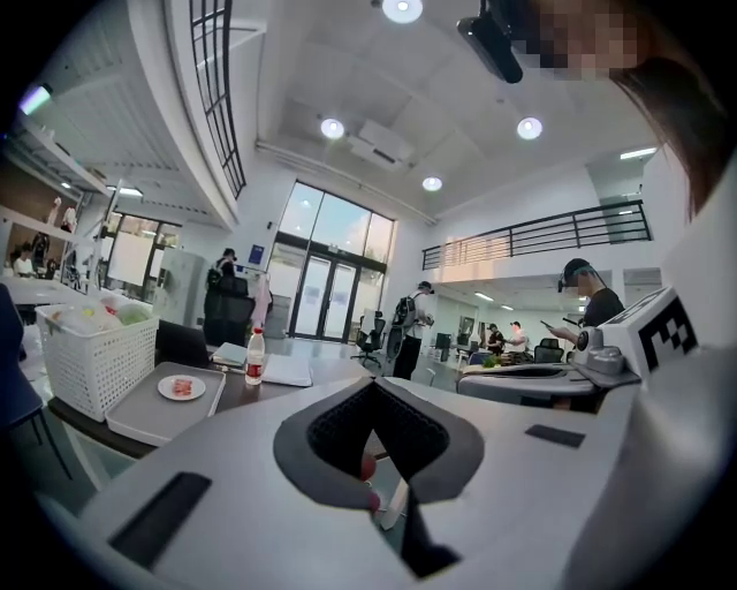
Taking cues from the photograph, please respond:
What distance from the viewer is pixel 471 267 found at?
412.7 centimetres

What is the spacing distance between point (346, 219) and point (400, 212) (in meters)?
1.83

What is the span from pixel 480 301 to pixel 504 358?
5027mm

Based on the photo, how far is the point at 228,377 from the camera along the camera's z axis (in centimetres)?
52.9

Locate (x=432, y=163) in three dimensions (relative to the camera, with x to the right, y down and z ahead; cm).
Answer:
(171.5, -361.4, 408.5)

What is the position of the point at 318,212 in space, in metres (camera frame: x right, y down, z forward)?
(-1.475, -2.216, 4.514)

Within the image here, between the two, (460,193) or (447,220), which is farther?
(447,220)

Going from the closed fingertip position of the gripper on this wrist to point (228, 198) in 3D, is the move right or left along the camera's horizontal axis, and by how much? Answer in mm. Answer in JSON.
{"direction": "left", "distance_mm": 2587}

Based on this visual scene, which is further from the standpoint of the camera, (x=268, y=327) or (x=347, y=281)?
(x=347, y=281)

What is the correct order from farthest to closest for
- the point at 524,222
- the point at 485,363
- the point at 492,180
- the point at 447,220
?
the point at 447,220, the point at 492,180, the point at 524,222, the point at 485,363

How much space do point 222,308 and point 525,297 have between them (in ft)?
20.78

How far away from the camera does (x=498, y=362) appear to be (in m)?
1.42

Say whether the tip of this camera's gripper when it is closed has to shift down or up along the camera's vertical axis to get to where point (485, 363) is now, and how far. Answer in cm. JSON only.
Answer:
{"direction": "down", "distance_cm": 67.2}

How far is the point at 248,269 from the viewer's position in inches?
131.38

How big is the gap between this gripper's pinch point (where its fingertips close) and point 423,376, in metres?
3.89

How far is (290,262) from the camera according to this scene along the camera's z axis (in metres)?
4.18

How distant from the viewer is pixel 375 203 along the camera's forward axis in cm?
510.2

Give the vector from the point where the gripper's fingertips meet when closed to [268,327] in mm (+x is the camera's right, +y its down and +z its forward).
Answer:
(-2400, 793, 3579)

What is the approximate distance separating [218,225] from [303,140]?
3196mm

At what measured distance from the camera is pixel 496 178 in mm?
3545

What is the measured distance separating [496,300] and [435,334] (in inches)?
90.93

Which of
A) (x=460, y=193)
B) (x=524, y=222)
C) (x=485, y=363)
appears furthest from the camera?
(x=460, y=193)

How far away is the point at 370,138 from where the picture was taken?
11.053 ft

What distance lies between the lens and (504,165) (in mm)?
3180

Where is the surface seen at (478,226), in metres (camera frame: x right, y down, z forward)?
(2.904, -1.772, 4.125)

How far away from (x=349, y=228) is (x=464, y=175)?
3.83 m

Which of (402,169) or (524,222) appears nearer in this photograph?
(524,222)
